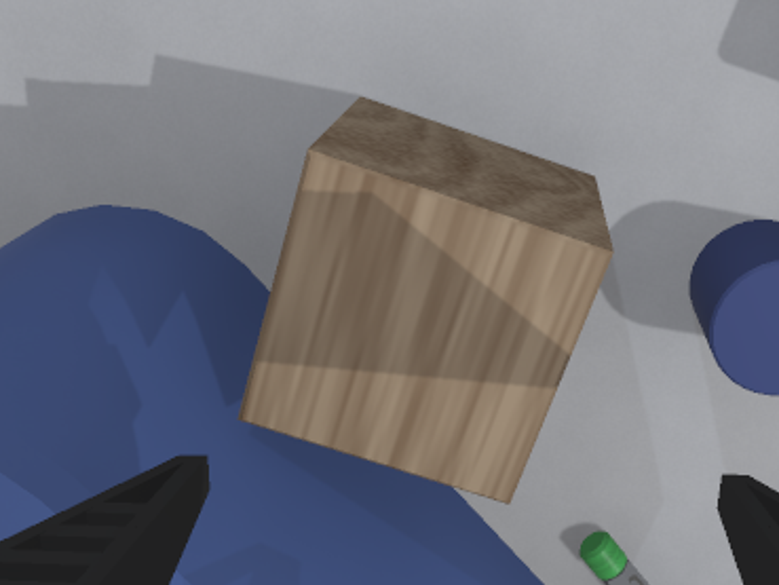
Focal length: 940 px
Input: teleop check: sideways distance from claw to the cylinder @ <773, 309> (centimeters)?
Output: 5.8 to the right
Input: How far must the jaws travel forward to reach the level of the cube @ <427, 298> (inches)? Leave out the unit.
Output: 1.2
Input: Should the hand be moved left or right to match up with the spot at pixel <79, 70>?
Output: left
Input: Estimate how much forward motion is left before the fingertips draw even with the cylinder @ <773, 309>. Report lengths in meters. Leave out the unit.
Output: 0.052
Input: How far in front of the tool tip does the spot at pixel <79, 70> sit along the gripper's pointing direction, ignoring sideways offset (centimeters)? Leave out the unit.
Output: 8.3
